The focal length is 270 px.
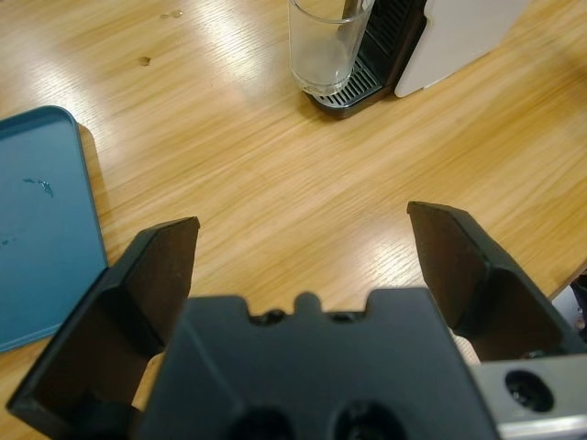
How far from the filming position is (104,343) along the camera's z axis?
0.230ft

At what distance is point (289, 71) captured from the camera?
0.329 meters

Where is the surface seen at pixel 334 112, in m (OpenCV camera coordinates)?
(0.038, -0.137, 0.298)

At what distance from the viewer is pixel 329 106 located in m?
0.291

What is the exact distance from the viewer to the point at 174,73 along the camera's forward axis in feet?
1.044

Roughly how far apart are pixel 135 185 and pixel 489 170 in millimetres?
390

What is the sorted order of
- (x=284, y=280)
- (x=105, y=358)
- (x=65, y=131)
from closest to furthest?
1. (x=105, y=358)
2. (x=284, y=280)
3. (x=65, y=131)

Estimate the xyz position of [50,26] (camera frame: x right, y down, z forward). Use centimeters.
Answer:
(-31.5, -26.8, 32.6)

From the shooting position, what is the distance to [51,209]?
26.9 cm

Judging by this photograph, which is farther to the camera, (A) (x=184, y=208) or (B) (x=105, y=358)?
(A) (x=184, y=208)

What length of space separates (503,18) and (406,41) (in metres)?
0.144

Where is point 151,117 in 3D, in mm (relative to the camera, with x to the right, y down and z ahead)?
(-164, -133, 302)

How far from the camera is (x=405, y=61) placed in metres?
0.274

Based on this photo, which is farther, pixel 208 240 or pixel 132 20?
pixel 132 20

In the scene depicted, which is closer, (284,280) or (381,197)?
(284,280)

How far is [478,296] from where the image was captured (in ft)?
0.251

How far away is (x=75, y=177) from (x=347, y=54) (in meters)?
0.296

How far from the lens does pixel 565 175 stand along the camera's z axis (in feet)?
1.041

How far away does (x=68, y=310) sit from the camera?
24.8cm

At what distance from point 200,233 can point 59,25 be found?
0.337 meters

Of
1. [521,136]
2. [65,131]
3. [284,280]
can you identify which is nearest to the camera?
[284,280]

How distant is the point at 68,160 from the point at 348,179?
297 millimetres

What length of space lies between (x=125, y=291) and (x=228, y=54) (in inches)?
13.84
